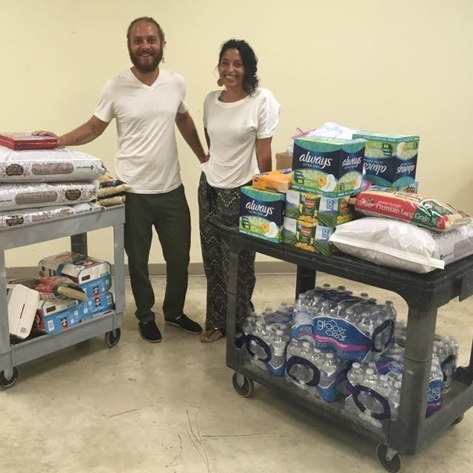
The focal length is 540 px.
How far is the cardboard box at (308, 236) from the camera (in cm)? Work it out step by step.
Endpoints: (282, 238), (333, 250)
Actual span ~ 19.7 cm
Span in pixels = sqrt((333 - 282)**2 + (250 - 238)**2) = 52 px
Distance = focal length * actual span / span in pixels = 540 * 19.7 / 52 = 204.6 cm
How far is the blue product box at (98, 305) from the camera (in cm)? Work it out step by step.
Endpoints: (81, 311), (113, 298)
Actual span ~ 17.6 cm
Span in pixels = sqrt((113 - 81)**2 + (311 - 298)**2) = 35 px
Distance = focal length * actual span / span in pixels = 540 * 17.6 / 35 = 271.5 cm
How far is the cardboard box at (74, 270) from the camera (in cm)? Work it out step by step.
Endpoints: (40, 260), (109, 275)
Actual span ~ 36.5 cm
Span in pixels = sqrt((109 - 40)**2 + (275 - 260)**2) = 71 px
Distance = focal length * actual span / span in pixels = 540 * 36.5 / 71 = 277.6 cm
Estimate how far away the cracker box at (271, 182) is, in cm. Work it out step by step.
Endpoints: (252, 179), (289, 185)
Actual span ~ 15.4 cm
Span in pixels = sqrt((289 - 252)**2 + (185 - 179)**2) = 37 px
Distance = focal length * actual span / span in pixels = 540 * 15.4 / 37 = 224.8 cm
